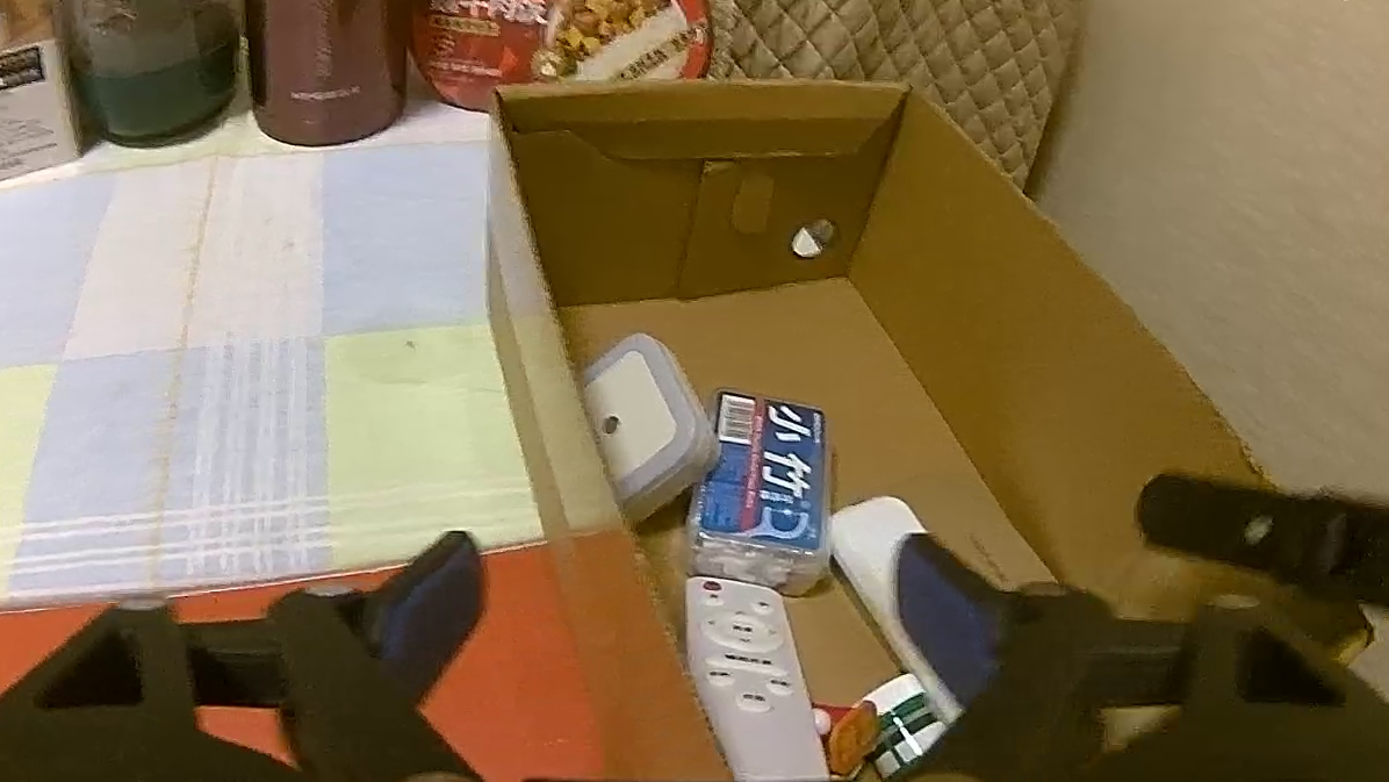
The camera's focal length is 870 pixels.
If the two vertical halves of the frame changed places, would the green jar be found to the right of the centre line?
yes
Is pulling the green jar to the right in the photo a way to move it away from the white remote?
no
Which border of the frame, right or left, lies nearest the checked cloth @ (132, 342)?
left
